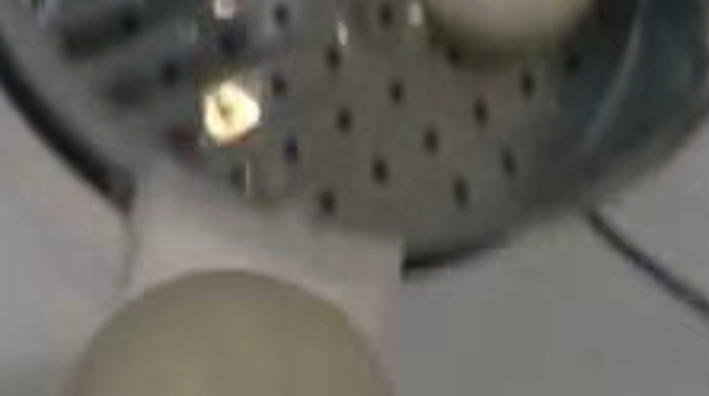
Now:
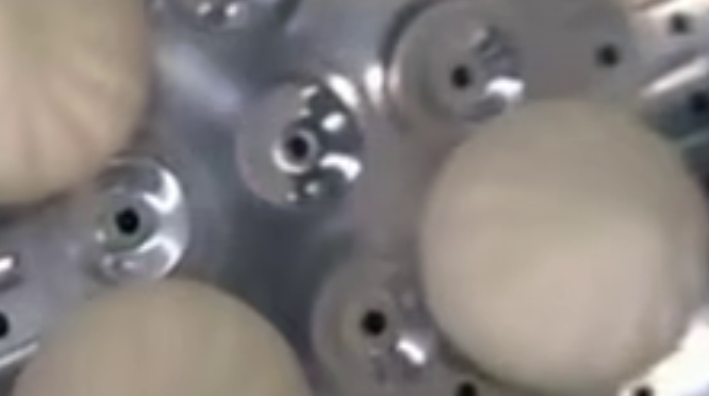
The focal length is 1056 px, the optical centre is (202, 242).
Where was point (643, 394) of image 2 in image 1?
[573, 60]
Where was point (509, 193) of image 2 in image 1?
out of view
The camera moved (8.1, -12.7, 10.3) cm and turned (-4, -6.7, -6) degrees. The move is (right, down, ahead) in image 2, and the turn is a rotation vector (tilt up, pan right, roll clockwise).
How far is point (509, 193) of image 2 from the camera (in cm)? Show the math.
Match in image 1: out of view, so can't triangulate
Depth ≈ 25.8 cm
